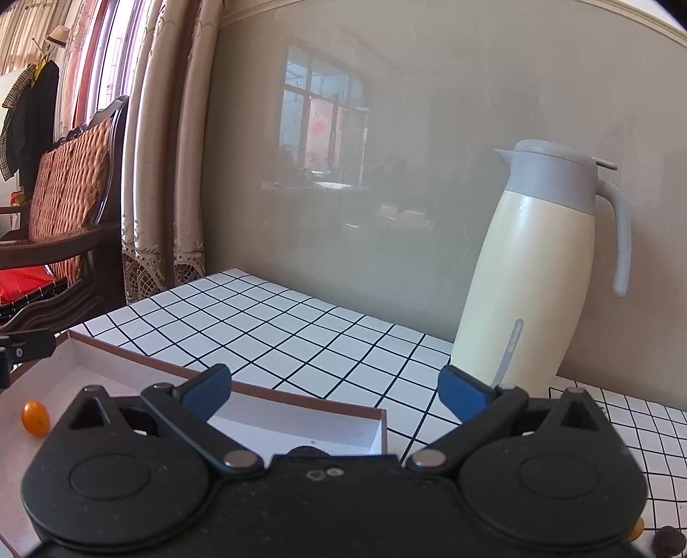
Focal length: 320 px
Input: What's the camera depth reading for the cream jug @ (532, 274)?
Output: 25.8 cm from the camera.
Input: Point (264, 98) farther than point (556, 150) by?
Output: 28.3 cm.
Input: depth check: point (501, 89) vs the shallow white box @ (300, 429), which is farther
Output: Point (501, 89) is deeper.
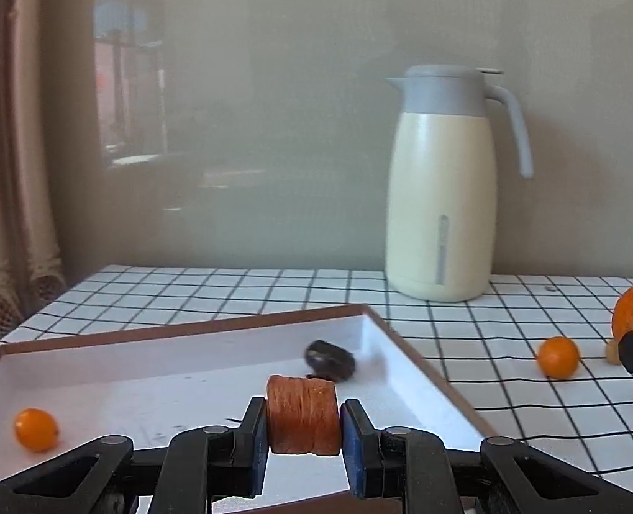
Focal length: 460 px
Input: What's the camera depth reading for point (166, 345)?
Output: 37.7 cm from the camera.
Input: Point (171, 26) farther than the dark wrinkled fruit @ (330, 359) by?
Output: 25.5 cm.
Input: depth check: the shallow white brown-rimmed cardboard tray @ (195, 334) vs the small orange kumquat @ (35, 430), which is farther
Output: The shallow white brown-rimmed cardboard tray is deeper.
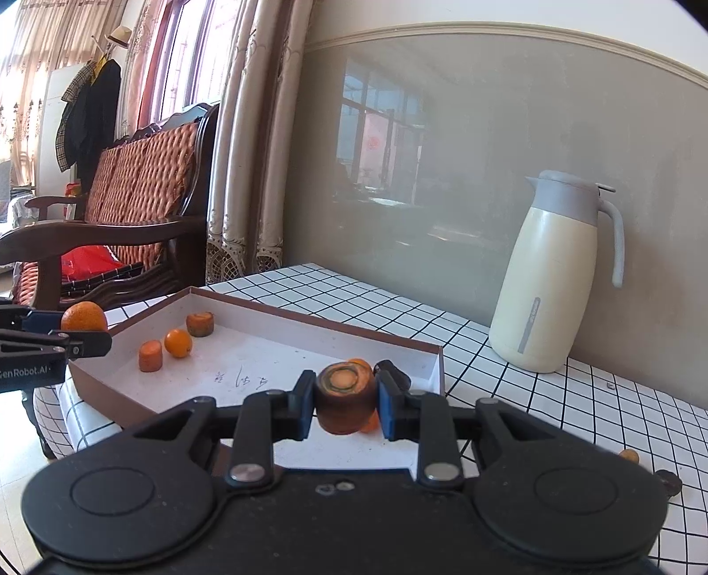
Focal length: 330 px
Input: What's the camera depth reading for the carrot chunk @ (346, 396)?
Output: 12.4 cm from the camera.
Input: Point (501, 181) farther than point (200, 510) by?
Output: 45.8 cm.
Input: depth check: point (324, 382) vs point (536, 388), which is farther
Output: Point (536, 388) is deeper.
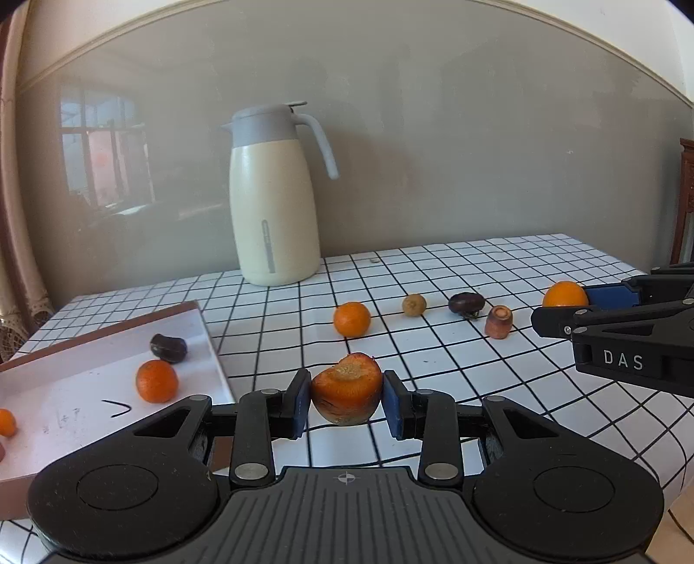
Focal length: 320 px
Input: What's the camera depth reading for the cream thermos jug @ (272, 200)?
Output: 44.1 cm from the camera.
Input: The small brown fruit @ (414, 304) farther than the carrot stub @ (499, 322) by?
Output: 5.8 cm.
Input: depth check: the tray @ (87, 416) vs the cut orange carrot chunk @ (346, 388), which is farther
Output: The tray is deeper.
